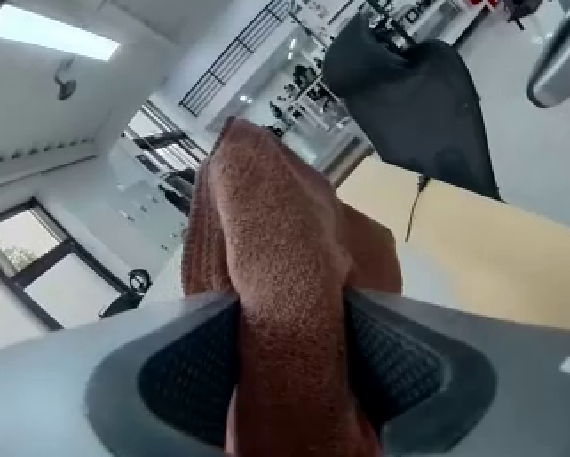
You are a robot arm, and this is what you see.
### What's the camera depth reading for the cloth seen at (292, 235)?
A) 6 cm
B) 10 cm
B

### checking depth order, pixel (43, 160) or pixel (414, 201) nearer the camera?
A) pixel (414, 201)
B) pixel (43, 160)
A

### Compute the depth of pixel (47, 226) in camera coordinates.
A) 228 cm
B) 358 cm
A

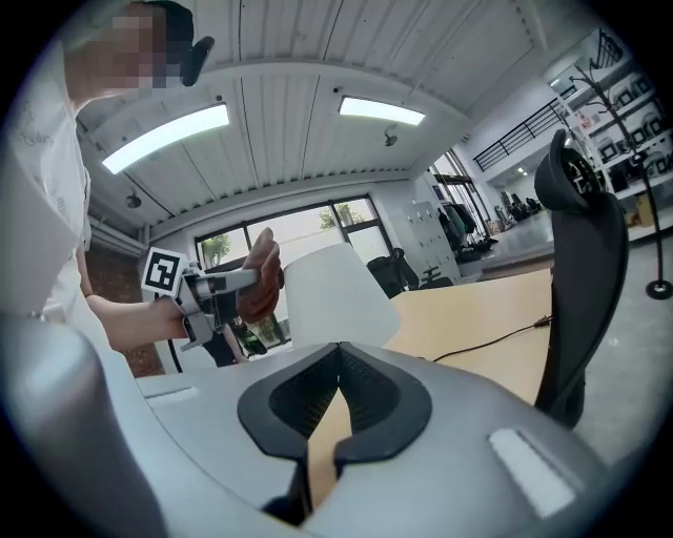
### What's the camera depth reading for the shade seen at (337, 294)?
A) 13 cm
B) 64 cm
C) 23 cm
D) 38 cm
C

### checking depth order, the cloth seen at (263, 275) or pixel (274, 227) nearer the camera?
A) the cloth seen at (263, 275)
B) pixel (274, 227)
A

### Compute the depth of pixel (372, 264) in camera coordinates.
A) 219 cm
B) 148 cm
A

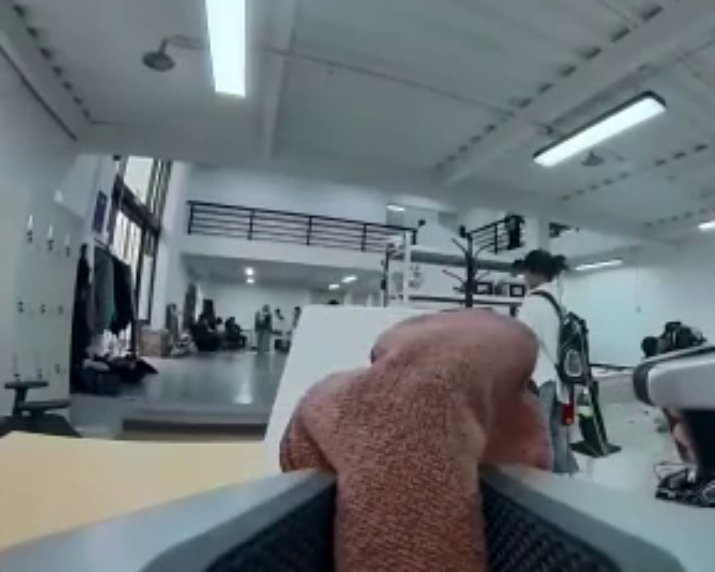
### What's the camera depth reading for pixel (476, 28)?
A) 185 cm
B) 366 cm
A

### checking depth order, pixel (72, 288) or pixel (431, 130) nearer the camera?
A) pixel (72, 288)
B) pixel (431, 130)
A

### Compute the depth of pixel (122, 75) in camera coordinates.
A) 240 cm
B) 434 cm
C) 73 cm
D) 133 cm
A

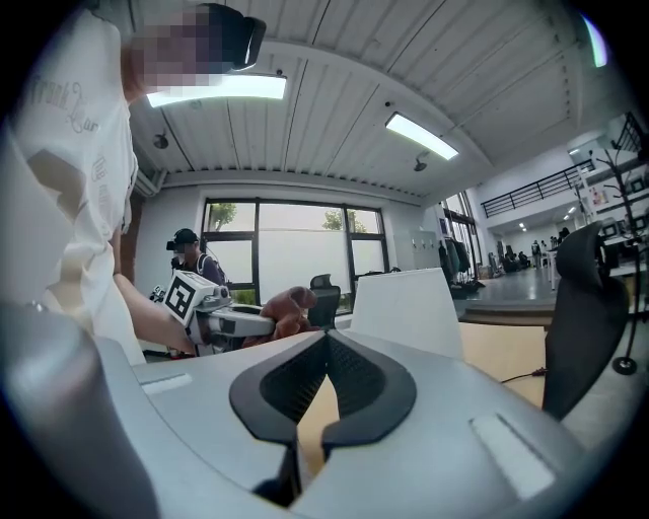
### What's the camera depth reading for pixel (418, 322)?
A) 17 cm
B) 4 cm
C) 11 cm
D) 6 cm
A

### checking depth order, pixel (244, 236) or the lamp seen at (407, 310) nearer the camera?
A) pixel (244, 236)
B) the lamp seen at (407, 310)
B

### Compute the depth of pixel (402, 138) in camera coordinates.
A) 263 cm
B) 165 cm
B

